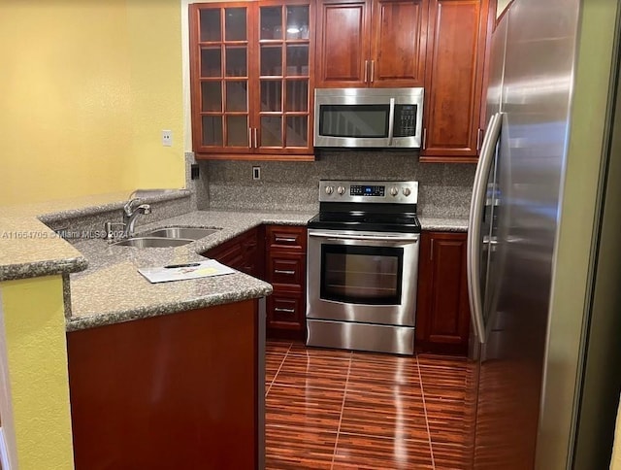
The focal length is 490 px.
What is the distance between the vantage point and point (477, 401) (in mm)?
1652

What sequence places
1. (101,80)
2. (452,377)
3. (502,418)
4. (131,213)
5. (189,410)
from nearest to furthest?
(502,418) < (189,410) < (131,213) < (452,377) < (101,80)

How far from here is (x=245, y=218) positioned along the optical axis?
11.6 feet

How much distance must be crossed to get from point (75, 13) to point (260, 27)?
143 cm

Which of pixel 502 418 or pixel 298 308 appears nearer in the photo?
pixel 502 418

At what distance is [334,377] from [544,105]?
93.3 inches

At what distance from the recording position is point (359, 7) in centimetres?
331

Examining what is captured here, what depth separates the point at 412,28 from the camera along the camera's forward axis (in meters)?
3.29

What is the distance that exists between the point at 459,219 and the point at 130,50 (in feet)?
8.84

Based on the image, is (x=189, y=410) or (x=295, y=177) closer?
(x=189, y=410)

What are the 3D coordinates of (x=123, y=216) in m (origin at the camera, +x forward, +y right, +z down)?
(2.64, -1.01, -0.10)

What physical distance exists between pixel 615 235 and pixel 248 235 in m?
2.58

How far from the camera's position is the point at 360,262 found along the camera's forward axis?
3.34 m

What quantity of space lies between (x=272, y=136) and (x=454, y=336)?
6.31 ft

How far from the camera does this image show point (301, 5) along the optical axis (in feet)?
11.1

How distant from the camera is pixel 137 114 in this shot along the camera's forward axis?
11.8ft

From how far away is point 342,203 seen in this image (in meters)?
3.81

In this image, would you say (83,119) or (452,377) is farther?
(83,119)

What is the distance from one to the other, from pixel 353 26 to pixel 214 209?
1784 mm

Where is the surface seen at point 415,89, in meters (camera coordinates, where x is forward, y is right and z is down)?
(3.31, 0.71, -0.98)

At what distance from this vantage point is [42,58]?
3744 millimetres

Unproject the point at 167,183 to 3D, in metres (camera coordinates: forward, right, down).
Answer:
(3.68, -1.07, -0.39)

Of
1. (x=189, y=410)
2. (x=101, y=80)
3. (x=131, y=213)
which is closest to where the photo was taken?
(x=189, y=410)
